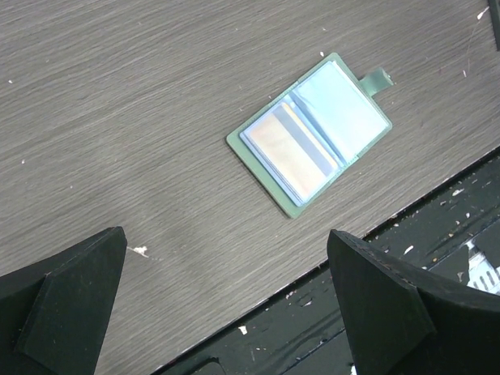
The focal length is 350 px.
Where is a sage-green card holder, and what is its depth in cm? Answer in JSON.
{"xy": [306, 136], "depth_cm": 35.2}
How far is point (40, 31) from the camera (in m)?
0.316
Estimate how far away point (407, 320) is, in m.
0.084
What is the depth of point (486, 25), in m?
0.432
